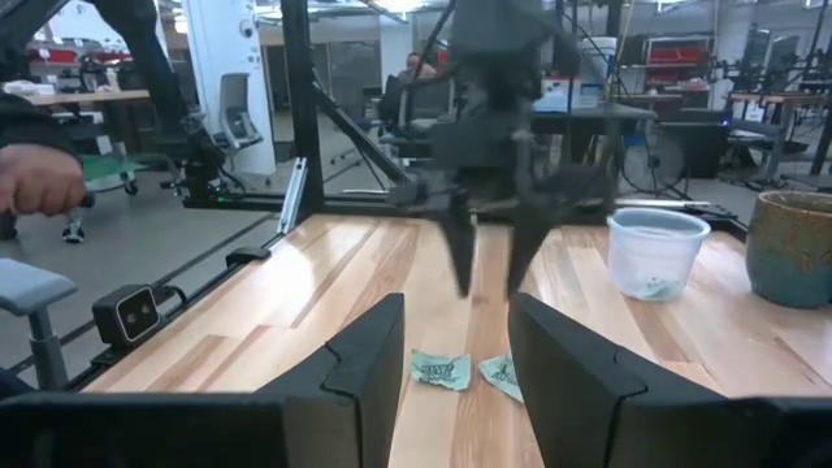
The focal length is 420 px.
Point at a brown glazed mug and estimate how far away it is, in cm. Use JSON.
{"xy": [789, 229], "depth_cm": 44.0}
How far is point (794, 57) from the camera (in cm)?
345.6
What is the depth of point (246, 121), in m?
3.719
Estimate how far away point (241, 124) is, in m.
3.691
